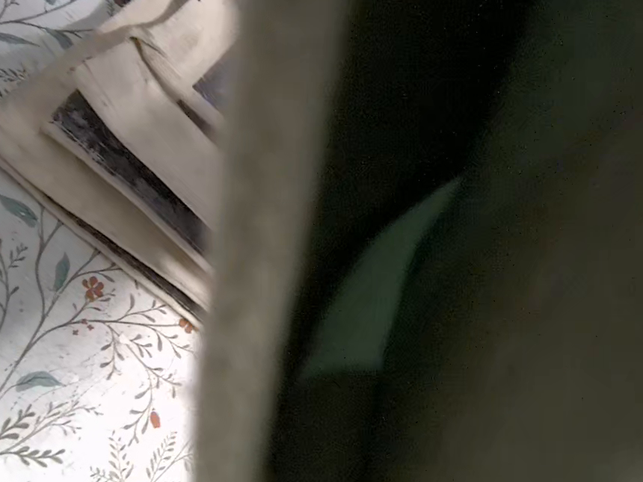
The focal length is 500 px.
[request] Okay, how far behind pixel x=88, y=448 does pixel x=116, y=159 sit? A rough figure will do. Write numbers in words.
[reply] Eight centimetres.
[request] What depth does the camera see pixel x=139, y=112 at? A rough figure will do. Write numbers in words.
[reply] Thirty-seven centimetres.
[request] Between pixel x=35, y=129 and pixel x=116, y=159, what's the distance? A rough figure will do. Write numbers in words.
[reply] Five centimetres.
